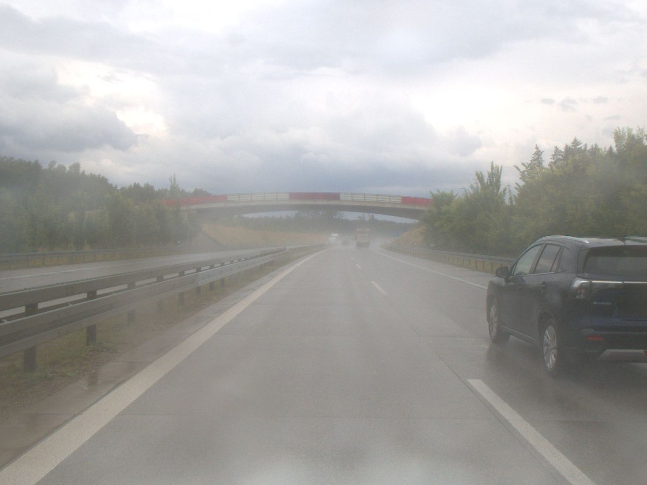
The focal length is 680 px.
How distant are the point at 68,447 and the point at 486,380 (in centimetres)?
452

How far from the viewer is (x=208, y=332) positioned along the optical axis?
11.2 m

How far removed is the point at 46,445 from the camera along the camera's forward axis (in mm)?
5063

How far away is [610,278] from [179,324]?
8290 millimetres

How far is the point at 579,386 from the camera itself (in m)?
5.82

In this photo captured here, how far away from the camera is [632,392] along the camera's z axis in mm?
5598

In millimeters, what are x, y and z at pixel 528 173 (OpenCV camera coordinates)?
(12434, -3999, 41144)

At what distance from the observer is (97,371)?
805 centimetres

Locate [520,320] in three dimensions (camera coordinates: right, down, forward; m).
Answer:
(2.66, 1.00, 9.13)

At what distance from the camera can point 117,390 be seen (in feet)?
22.7

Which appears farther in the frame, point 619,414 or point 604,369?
point 604,369

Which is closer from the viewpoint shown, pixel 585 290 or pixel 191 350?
pixel 585 290

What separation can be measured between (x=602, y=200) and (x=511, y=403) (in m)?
24.8

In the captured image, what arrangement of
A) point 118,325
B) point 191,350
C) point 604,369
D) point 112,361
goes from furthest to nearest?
point 118,325
point 191,350
point 112,361
point 604,369

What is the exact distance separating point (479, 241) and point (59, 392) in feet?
159

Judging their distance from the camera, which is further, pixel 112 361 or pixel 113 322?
pixel 113 322

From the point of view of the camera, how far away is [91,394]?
6.56 metres

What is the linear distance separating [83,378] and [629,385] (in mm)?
5579

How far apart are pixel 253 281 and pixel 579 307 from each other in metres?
19.2

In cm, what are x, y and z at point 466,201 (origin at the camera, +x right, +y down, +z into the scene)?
(1227, -334, 5821)

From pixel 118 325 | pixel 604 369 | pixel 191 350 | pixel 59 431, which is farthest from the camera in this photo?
pixel 118 325

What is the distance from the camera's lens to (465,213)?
191 feet

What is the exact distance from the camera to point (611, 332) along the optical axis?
5676 mm
